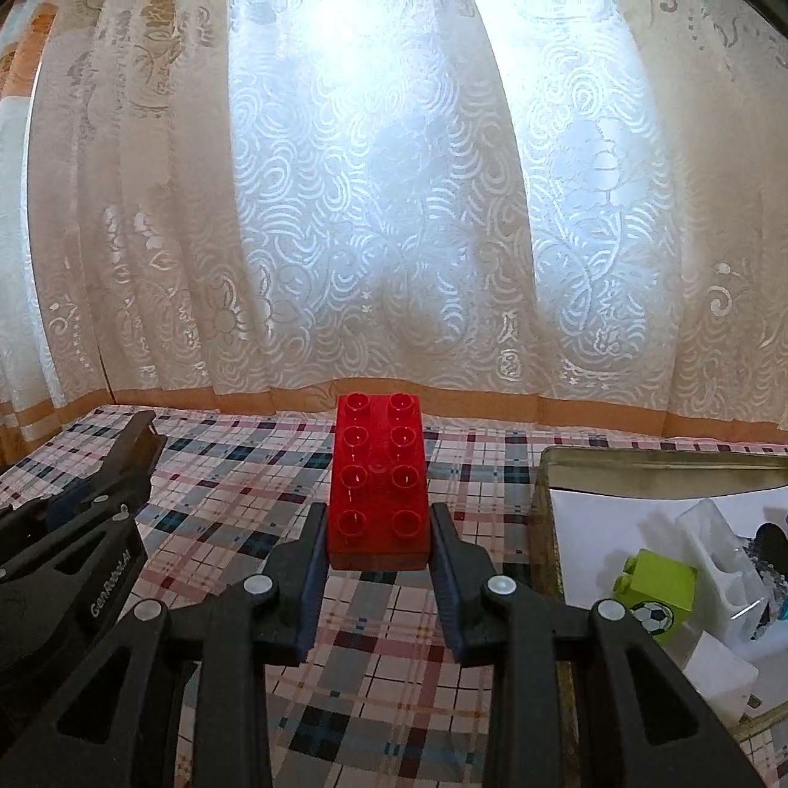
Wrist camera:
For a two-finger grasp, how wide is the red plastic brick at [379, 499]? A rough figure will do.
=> 30 mm.
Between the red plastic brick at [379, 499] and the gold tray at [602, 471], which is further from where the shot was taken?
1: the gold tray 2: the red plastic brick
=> 1
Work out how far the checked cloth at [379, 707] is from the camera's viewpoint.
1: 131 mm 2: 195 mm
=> 1
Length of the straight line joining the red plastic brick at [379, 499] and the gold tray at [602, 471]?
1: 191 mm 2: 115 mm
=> 1
